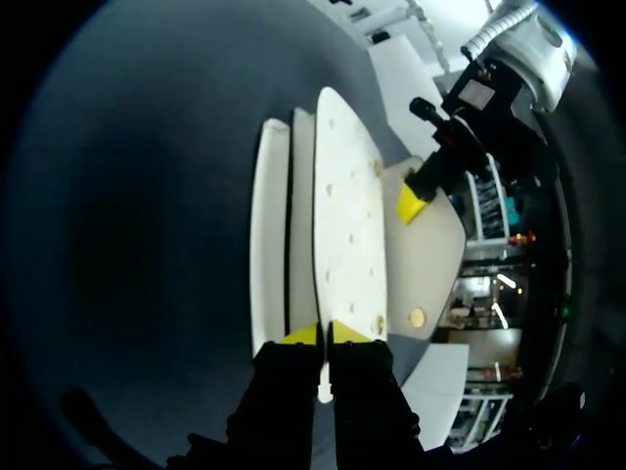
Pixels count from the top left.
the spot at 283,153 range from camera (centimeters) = 15
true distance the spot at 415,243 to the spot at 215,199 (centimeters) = 18
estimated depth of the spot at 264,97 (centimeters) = 14
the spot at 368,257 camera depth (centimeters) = 15
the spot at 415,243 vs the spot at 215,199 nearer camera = spot at 215,199
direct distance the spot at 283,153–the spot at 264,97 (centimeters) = 6
